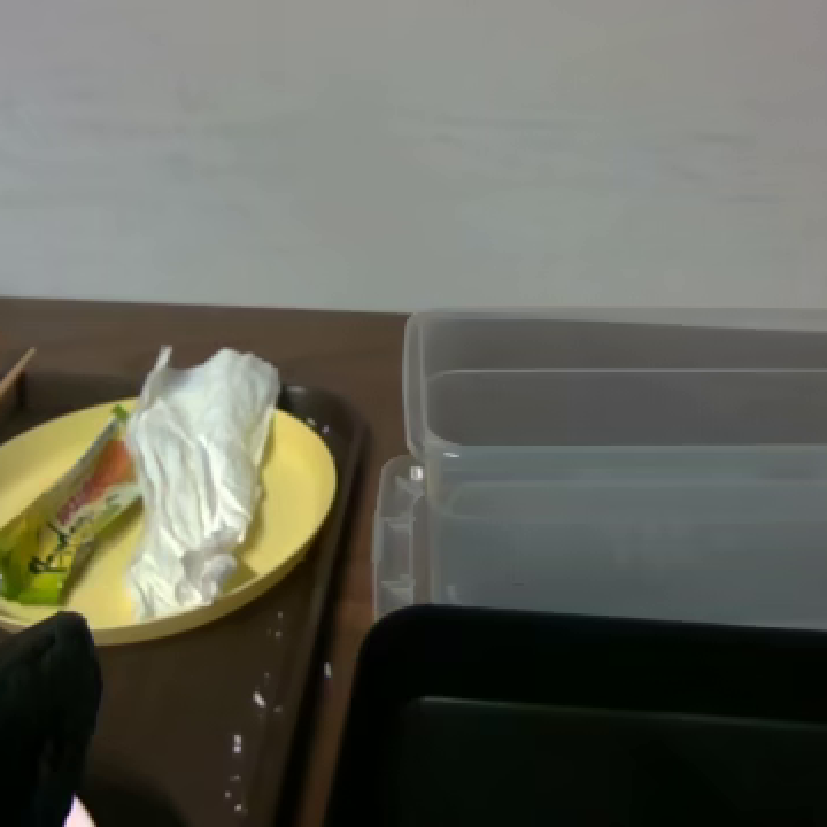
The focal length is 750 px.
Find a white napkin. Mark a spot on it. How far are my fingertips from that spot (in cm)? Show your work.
Where the fingertips would meet: at (453, 684), depth ≈ 9.5 cm
White napkin: at (203, 414), depth ≈ 40.5 cm
Forward = object depth - fingertip depth = 40.5 - 9.5 = 31.0 cm
Right of the fingertips ≈ -13.6 cm
Down from the fingertips ≈ -3.2 cm
Straight-line distance = √(forward² + right² + down²) = √(31.0² + (-13.6)² + (-3.2)²) = 34.0 cm
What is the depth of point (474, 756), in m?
0.270
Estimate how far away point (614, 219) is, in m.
0.581
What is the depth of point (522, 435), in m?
0.403
